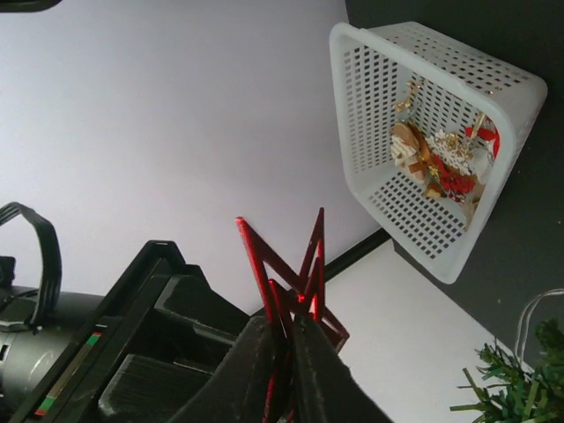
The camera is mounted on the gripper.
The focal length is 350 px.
Camera-to-point at (480, 254) range? I need it in inches. No need to be exact. Return JSON. Answer: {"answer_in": 23}
Camera-to-point at (35, 270) range? I need it in inches. No need to be exact. Return JSON. Answer: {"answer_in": 24}
Camera-to-point at (255, 307) range? I need it in inches. No need to be exact. Return JSON. Answer: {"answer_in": 36}
